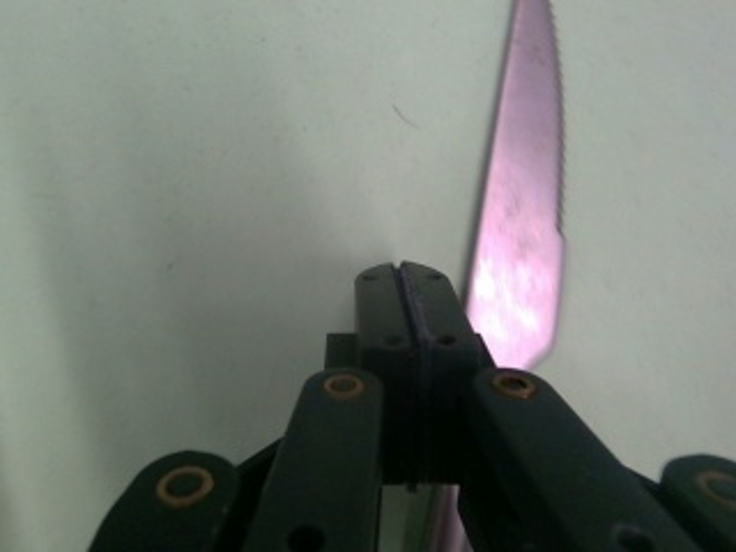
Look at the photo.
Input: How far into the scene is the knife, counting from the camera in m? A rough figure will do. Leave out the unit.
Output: 0.12
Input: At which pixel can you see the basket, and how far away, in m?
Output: No basket visible
